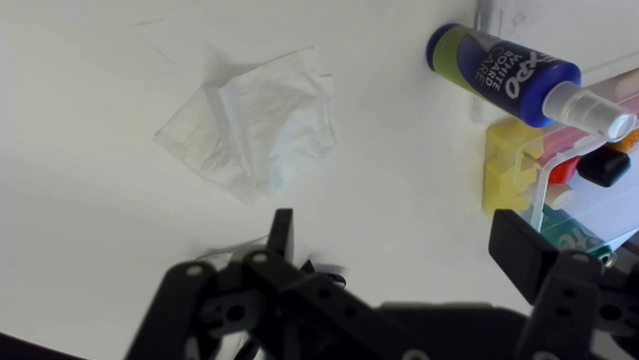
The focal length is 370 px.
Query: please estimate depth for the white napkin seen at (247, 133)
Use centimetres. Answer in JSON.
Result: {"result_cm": 36}
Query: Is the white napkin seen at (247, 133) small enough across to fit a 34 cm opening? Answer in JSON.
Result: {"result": true}
